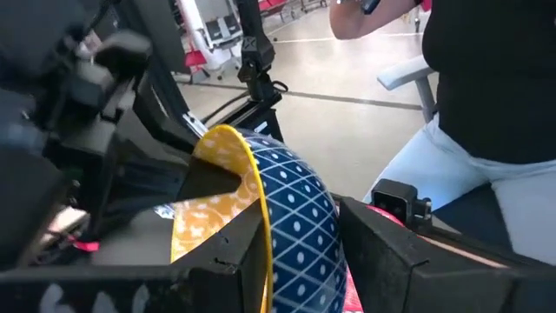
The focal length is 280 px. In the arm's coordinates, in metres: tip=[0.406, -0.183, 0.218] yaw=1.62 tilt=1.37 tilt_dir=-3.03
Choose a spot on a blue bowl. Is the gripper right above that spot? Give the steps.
Blue bowl: pixel (300, 222)
Spot straight below the gripper: (306, 208)
Gap right in the picture ≈ -0.002 m
Gap up in the picture ≈ -0.016 m
Picture right, in the arm's axes = (cos(yaw), sin(yaw)) = (cos(1.62), sin(1.62)) = (-0.049, 0.999)
Picture up, in the arm's axes = (-sin(yaw), cos(yaw)) = (-0.999, -0.049)
Move = gap right × picture right + gap up × picture up = -0.002 × (-0.049, 0.999) + (-0.016) × (-0.999, -0.049) = (0.016, -0.001) m
Goal = tip + move = (0.406, -0.183) + (0.016, -0.001) = (0.422, -0.184) m
Length of the move = √(0.016² + (-0.001)²) = 0.016 m
Lined up (within 0.02 m)? 0.016 < 0.02, so yes
